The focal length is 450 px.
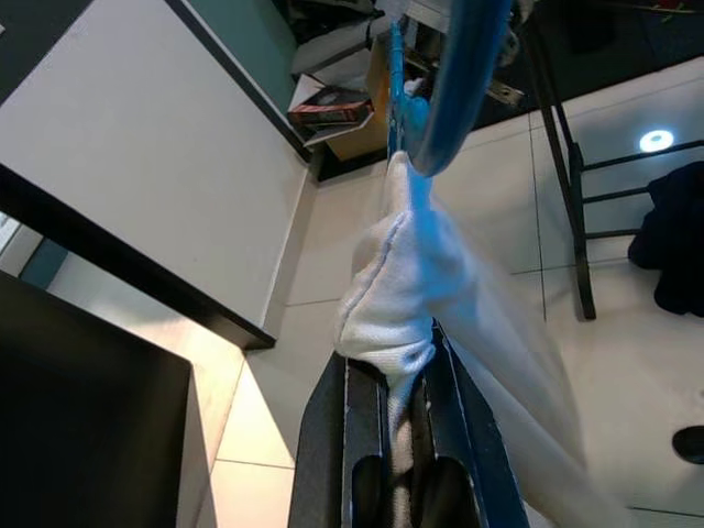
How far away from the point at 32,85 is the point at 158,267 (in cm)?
48.5

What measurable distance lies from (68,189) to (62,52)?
33.0cm

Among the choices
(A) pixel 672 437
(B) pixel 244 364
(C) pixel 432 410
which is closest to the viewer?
(C) pixel 432 410

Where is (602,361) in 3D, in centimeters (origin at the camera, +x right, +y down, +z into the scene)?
(51.4, 20.7, 92.4)

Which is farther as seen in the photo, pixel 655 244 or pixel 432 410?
pixel 655 244

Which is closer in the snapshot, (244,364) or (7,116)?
(7,116)

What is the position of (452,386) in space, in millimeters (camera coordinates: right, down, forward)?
(17, 21, 77)

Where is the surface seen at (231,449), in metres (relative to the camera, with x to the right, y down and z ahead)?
(-0.355, 0.535, 1.268)

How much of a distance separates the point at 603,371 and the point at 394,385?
1.00m

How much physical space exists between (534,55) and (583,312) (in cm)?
57.1

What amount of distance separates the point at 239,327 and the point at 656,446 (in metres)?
1.04

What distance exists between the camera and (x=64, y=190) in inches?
39.39

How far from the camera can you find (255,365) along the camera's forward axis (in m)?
1.40

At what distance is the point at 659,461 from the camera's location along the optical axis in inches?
32.15

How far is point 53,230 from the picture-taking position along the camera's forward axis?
40.94 inches

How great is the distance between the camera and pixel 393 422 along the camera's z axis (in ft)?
0.24

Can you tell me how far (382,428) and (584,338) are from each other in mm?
1020

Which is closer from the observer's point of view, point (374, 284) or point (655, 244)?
point (374, 284)

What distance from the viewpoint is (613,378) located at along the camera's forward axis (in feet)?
2.96

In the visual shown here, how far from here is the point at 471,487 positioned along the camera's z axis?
66mm

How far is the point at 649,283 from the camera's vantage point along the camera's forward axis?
3.175 feet

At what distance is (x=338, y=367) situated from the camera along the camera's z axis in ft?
0.26

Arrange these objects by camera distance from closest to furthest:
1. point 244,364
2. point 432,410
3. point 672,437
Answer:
point 432,410 → point 672,437 → point 244,364
